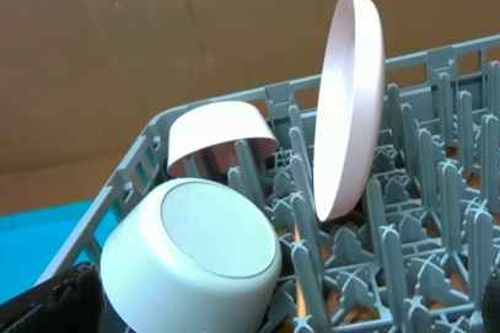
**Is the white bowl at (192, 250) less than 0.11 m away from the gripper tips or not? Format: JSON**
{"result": false}

